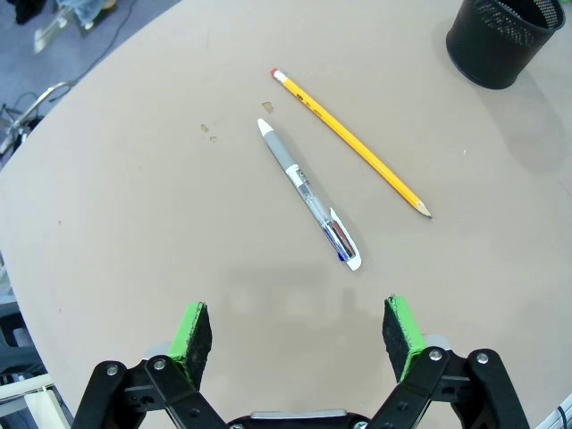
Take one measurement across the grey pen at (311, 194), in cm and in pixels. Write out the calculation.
Physical span ~ 14.0 cm
Opposite edges: (264, 121), (358, 267)
Apparent span = sqrt((358 - 264)**2 + (267 - 121)**2) = 174 px
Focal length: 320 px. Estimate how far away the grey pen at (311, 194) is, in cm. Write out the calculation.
Depth = focal length * physical span / apparent span = 320 * 14.0 / 174 = 25.7 cm
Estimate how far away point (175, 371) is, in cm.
8.9
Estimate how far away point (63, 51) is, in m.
1.429
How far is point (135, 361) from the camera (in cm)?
25.5
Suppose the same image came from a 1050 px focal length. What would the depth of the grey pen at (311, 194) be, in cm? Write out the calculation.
Depth = focal length * physical span / apparent span = 1050 * 14.0 / 174 = 84.5 cm
